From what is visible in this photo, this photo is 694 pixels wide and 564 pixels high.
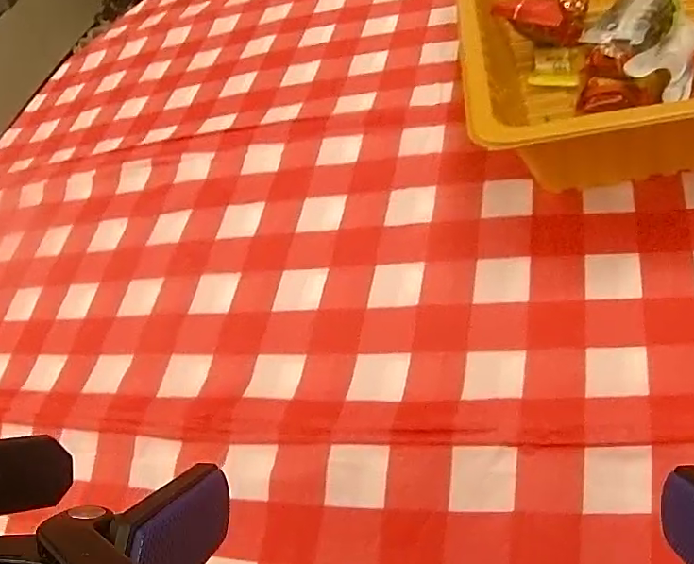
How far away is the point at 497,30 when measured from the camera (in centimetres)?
44.1

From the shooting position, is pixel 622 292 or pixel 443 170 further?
pixel 443 170

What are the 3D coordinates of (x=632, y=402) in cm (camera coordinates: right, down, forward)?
(12.1, 5.2, 28.0)

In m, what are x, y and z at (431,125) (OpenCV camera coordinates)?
(0.052, -0.100, 0.440)

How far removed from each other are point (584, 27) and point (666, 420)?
302mm

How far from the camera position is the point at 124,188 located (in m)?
0.511

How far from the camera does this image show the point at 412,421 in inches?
12.19

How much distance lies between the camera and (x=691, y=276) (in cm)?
31.3

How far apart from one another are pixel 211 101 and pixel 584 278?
13.69 inches

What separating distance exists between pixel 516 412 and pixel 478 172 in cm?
16.0

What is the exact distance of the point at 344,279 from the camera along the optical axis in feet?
1.260

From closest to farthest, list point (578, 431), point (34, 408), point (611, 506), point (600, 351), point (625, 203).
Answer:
point (611, 506) < point (578, 431) < point (600, 351) < point (625, 203) < point (34, 408)

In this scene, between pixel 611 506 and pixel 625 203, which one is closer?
pixel 611 506

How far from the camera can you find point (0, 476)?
0.160 m

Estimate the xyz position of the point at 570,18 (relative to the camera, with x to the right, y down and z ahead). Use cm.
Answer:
(14.4, -17.7, 42.8)

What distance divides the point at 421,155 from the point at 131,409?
0.226 meters

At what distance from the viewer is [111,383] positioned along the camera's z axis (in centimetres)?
39.0

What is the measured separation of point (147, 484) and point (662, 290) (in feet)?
0.890

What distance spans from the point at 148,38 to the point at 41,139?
0.157 m

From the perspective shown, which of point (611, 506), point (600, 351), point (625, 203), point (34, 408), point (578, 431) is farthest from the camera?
point (34, 408)

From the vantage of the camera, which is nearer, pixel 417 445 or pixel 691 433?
pixel 691 433

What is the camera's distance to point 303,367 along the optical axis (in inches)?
13.94

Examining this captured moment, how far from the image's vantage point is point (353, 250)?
394 mm
